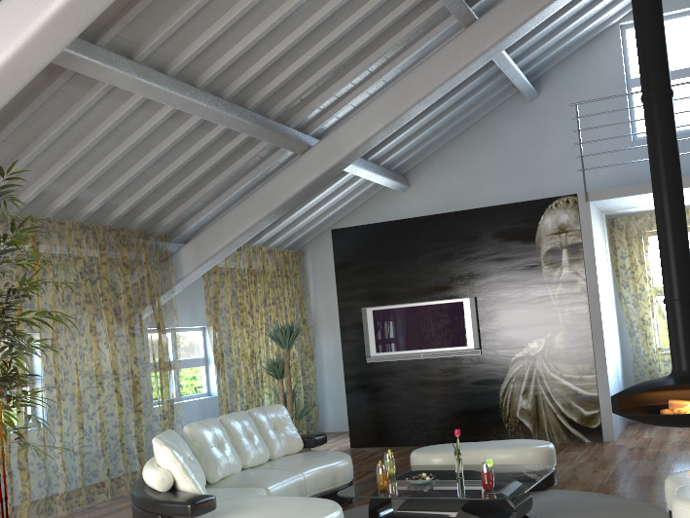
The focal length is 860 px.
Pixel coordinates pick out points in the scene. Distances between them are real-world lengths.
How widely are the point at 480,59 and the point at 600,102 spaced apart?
3261 millimetres

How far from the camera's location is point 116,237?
39.2 ft

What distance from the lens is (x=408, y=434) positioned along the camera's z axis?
9.87m

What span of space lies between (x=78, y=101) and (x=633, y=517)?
481 cm

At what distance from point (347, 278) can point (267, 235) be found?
1.43 m

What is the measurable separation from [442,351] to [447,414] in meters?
0.70

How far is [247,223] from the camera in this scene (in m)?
8.99

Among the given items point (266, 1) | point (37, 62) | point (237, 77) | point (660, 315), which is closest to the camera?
point (37, 62)

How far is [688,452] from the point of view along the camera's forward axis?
801cm

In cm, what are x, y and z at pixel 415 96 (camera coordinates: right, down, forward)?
(66, -154, 836)

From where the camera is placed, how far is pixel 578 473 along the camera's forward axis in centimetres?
732

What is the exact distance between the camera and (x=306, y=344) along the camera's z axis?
25.1 m

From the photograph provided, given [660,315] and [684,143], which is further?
[660,315]

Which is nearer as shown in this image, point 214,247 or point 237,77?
point 237,77

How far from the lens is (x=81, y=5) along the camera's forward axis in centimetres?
461

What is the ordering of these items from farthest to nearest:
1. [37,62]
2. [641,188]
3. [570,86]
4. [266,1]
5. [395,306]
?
[570,86] > [395,306] > [641,188] > [266,1] > [37,62]

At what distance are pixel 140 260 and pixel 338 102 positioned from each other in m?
5.72

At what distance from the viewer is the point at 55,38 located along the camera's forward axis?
4.73m

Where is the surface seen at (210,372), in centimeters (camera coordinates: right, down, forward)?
(-179, 151, 1139)

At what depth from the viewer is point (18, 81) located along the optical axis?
4.88m

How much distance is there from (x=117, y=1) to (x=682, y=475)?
454cm

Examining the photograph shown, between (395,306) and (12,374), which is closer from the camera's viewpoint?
(12,374)

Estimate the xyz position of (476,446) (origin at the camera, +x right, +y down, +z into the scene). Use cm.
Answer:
(103, 147, 682)
